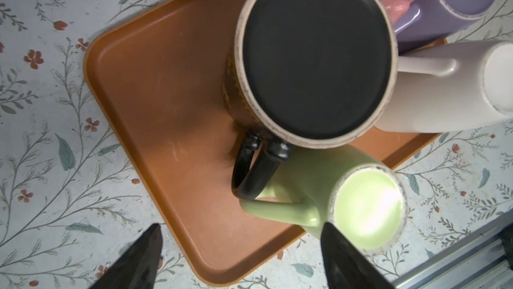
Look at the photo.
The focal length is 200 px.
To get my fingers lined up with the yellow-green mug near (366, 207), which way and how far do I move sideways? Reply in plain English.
Roughly 3.2 in to the right for the yellow-green mug near (366, 207).
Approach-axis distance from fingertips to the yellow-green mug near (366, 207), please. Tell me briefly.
About 1.2 in, forward only.
